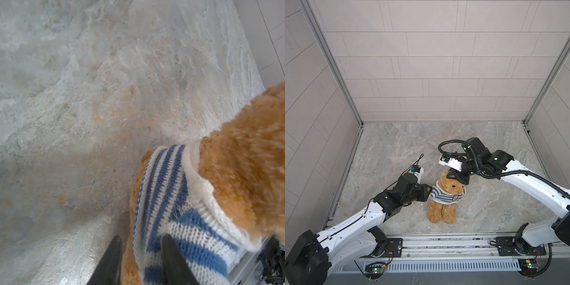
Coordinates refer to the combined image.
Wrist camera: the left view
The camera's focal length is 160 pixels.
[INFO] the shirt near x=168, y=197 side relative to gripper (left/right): right
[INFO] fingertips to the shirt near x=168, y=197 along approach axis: 2 cm
